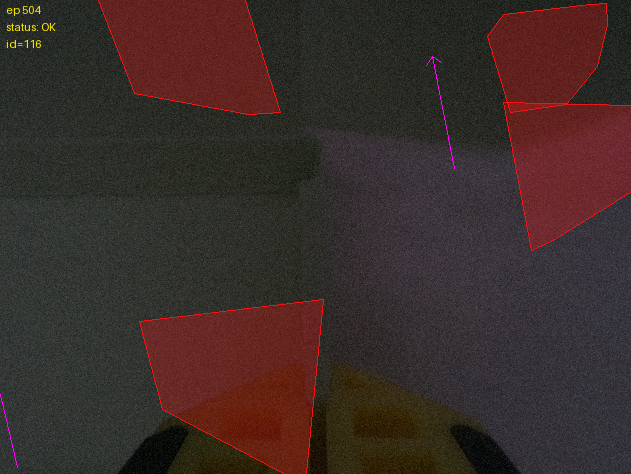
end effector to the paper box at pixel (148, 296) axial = 3.2 cm
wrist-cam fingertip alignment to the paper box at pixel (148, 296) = Left by 5.2 cm and up by 0.3 cm
